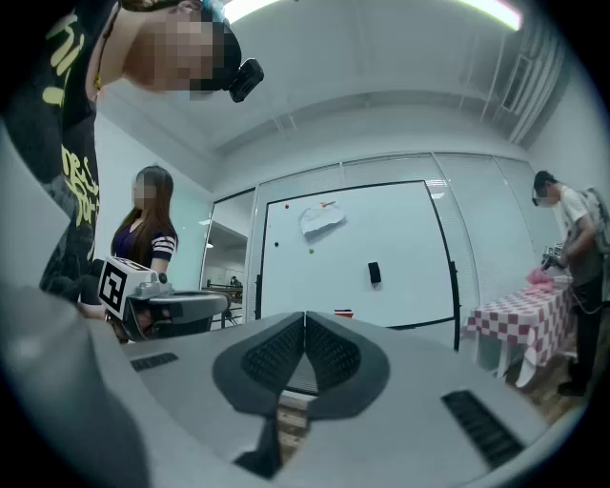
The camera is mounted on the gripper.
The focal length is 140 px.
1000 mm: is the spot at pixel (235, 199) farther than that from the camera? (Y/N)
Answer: Y.
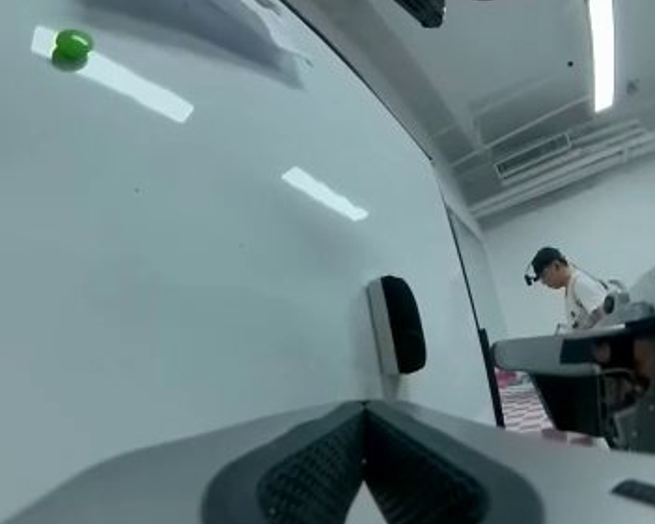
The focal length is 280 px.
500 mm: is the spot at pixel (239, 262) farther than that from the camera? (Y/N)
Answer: N.
